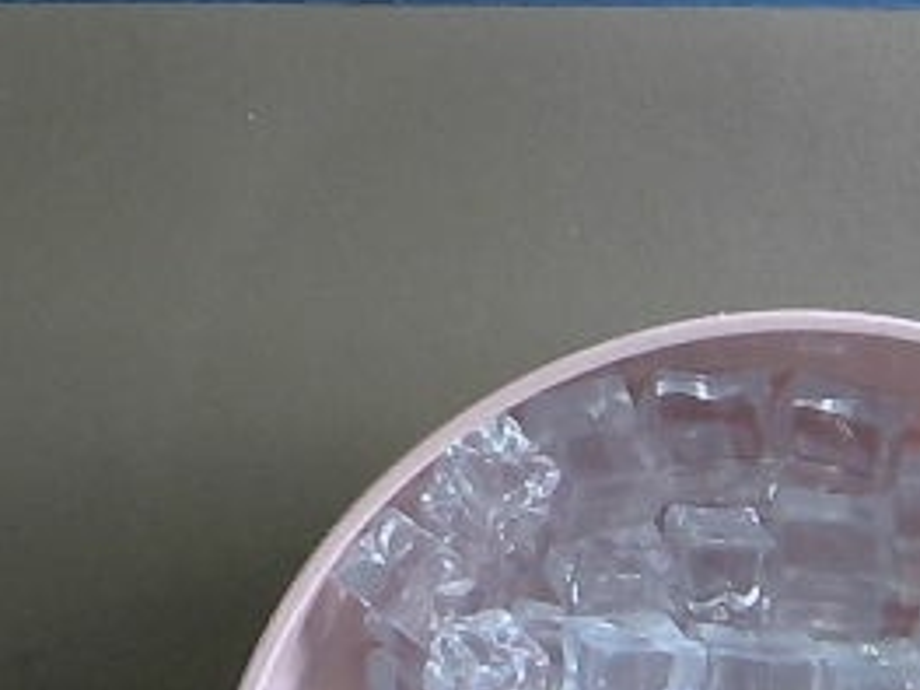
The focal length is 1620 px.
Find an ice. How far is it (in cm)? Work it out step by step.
Position in the image: (407, 572)
Edge pixels: (369, 615), (444, 541)
Size in pixels = sqrt((444 - 369)^2 + (615 - 541)^2) = 105 px
Actual size: about 2.1 cm
Distance from the camera = focal length * actual size / size in pixels = 1620 * 2.1 / 105 = 32.4 cm
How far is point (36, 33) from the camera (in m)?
0.370
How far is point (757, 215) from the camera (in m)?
0.366
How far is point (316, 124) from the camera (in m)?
0.368
